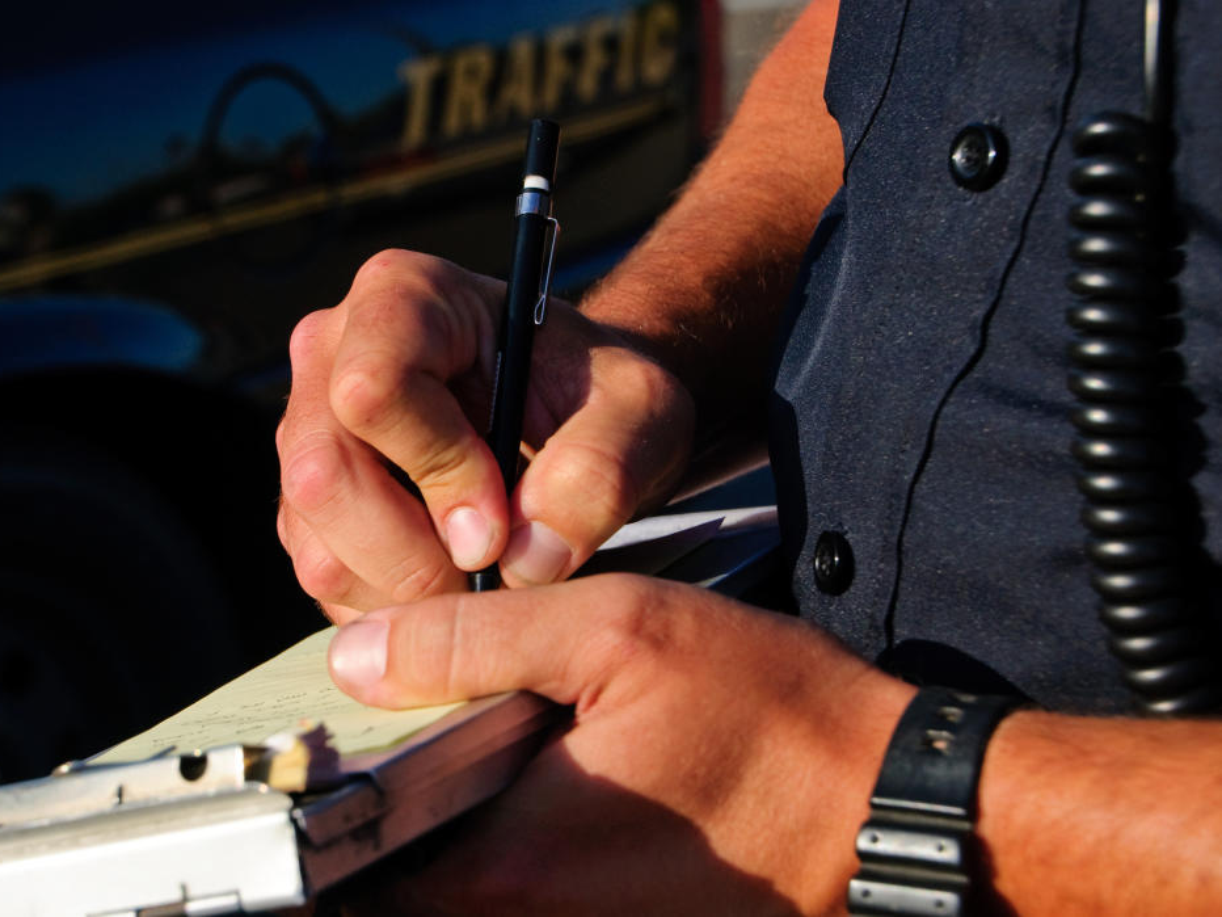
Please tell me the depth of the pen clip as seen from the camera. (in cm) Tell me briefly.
Seen from the camera, the pen clip lies at a depth of 53.5 centimetres.
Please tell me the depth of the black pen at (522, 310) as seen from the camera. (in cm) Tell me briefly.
Seen from the camera, the black pen at (522, 310) lies at a depth of 52.8 centimetres.
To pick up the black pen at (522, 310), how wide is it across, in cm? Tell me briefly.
To fit around the black pen at (522, 310), the fingers should spread 0.9 centimetres.
